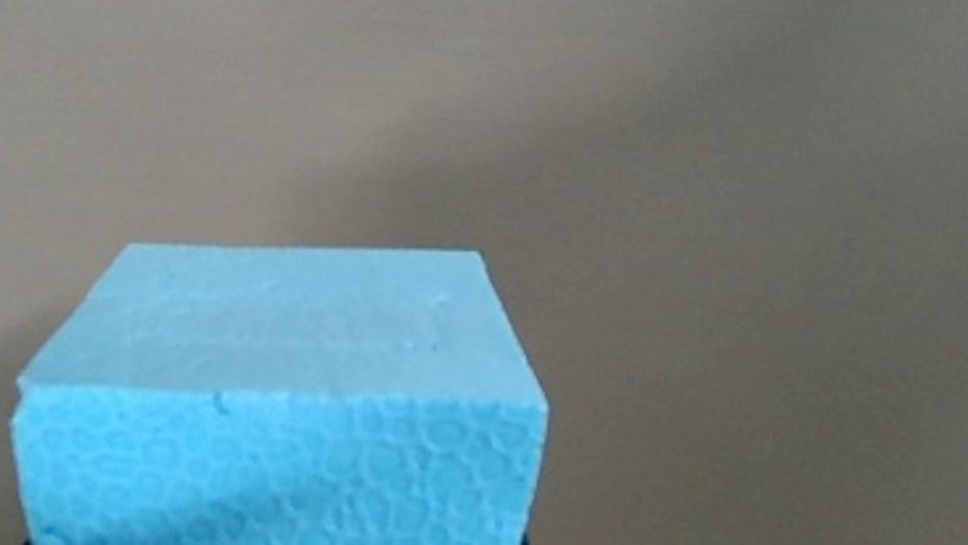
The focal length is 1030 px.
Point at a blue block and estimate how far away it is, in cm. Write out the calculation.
Pixel: (279, 445)
Edges: (27, 518), (527, 518)
Size in pixels = 527 - 27 = 500 px
Actual size ≈ 5.5 cm
Distance from the camera = focal length * actual size / size in pixels = 1030 * 5.5 / 500 = 11.3 cm
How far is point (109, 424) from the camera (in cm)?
10.9
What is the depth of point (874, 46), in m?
0.286
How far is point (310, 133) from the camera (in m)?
0.250
